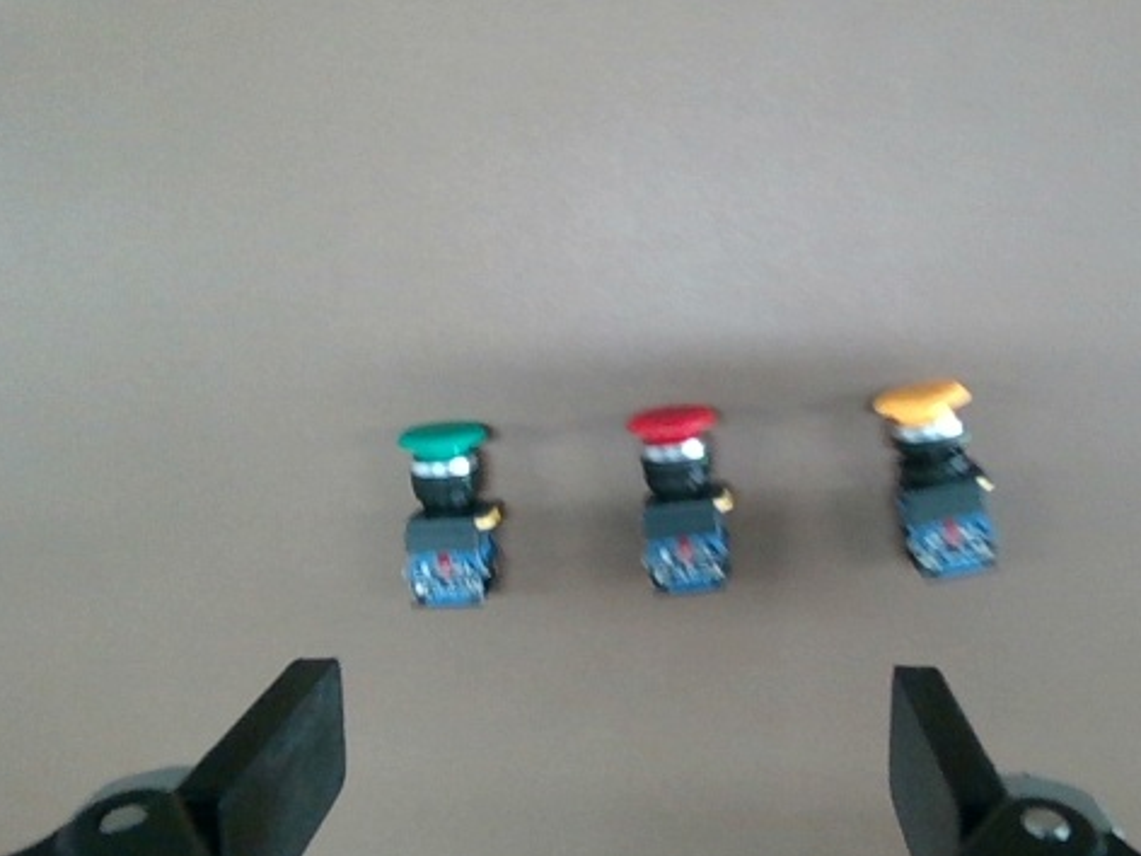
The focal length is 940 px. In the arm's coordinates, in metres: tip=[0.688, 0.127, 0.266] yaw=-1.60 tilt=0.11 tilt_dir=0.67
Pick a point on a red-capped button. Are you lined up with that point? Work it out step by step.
Red-capped button: pixel (663, 424)
Going straight down, the gripper lands at: (696, 470)
Error right in the image ≈ -0.014 m
Error up in the image ≈ 0.021 m
Image right, in the arm's axes = (cos(yaw), sin(yaw)) = (cos(-1.60), sin(-1.60)) = (-0.029, -1.000)
Image up, in the arm's axes = (-sin(yaw), cos(yaw)) = (1.000, -0.029)
Move = error right × image right + error up × image up = -0.014 × (-0.029, -1.000) + 0.021 × (1.000, -0.029) = (0.021, 0.013) m
Goal = tip + move = (0.688, 0.127) + (0.021, 0.013) = (0.709, 0.140) m
Length of the move = √(0.021² + 0.013²) = 0.025 m
Lined up (within 0.02 m)? 0.025 ≥ 0.02, so no
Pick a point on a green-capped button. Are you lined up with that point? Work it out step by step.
Green-capped button: pixel (431, 441)
Going straight down, the gripper lands at: (696, 470)
Error right in the image ≈ -0.115 m
Error up in the image ≈ 0.014 m
Image right, in the arm's axes = (cos(yaw), sin(yaw)) = (cos(-1.60), sin(-1.60)) = (-0.029, -1.000)
Image up, in the arm's axes = (-sin(yaw), cos(yaw)) = (1.000, -0.029)
Move = error right × image right + error up × image up = -0.115 × (-0.029, -1.000) + 0.014 × (1.000, -0.029) = (0.017, 0.115) m
Goal = tip + move = (0.688, 0.127) + (0.017, 0.115) = (0.705, 0.242) m
Length of the move = √(0.017² + 0.115²) = 0.116 m
Lined up (within 0.02 m)? 0.116 ≥ 0.02, so no
